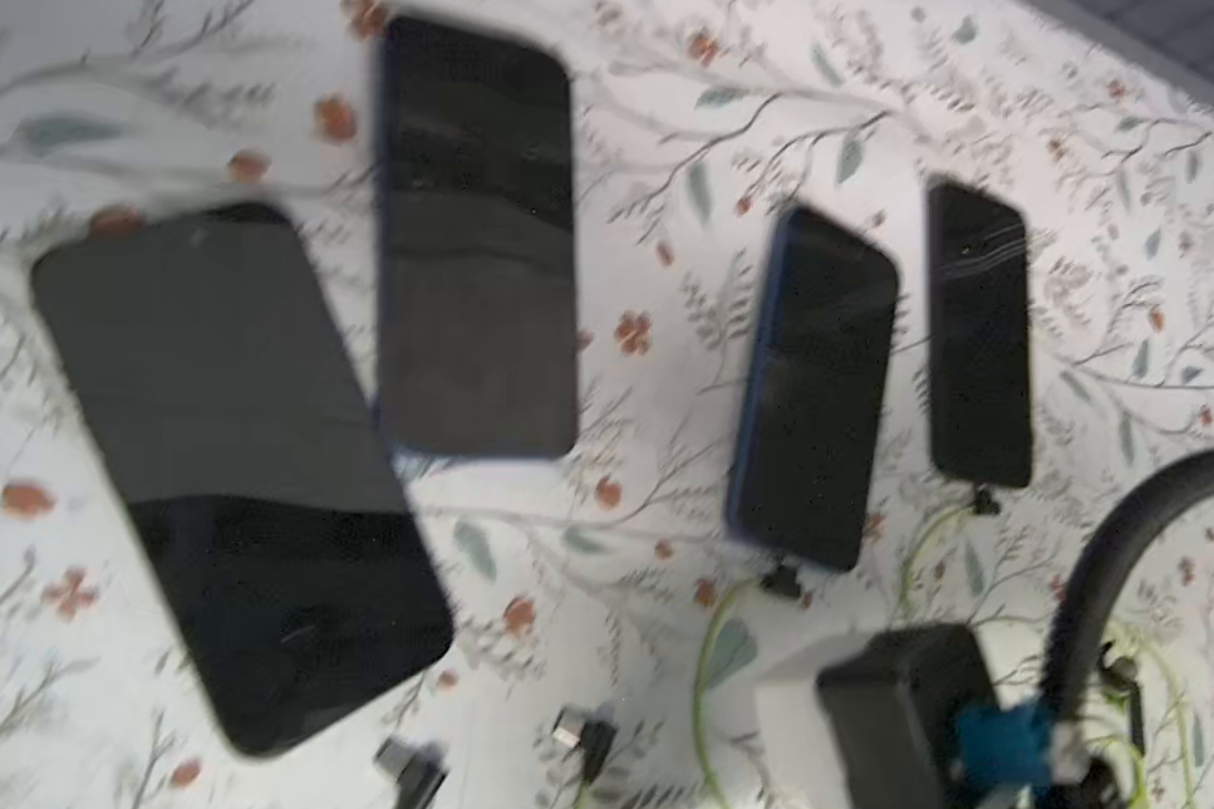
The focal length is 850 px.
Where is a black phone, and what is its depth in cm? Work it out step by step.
Pixel: (979, 376)
Edge pixels: (975, 190), (982, 484)
Apparent size = √((982 − 975)² + (484 − 190)²) = 294 px
Actual size ≈ 14.6 cm
Distance = focal length × actual size / apparent size = 850 × 14.6 / 294 = 42.2 cm
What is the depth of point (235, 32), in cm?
27.3
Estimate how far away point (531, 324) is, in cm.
30.3
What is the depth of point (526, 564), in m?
0.30
